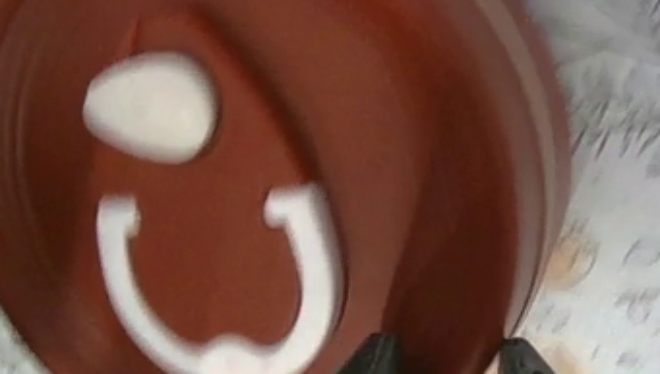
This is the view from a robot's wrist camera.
Report the depth value at the spot at pixel (620, 322). Answer: 18.9 cm
Quick one: depth of the spot at pixel (608, 123)? Answer: 18.0 cm
Depth estimate for the spot at pixel (107, 157), please. Answer: 15.8 cm
The spot at pixel (490, 105) and the spot at pixel (196, 293): how much farther off is the second one? Answer: 2.9 cm
